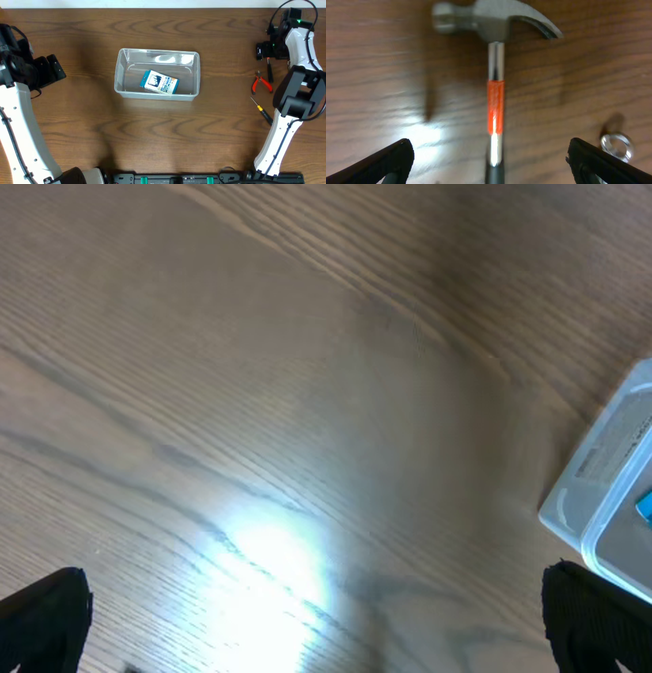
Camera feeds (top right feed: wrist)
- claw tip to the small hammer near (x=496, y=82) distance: 4.1 centimeters
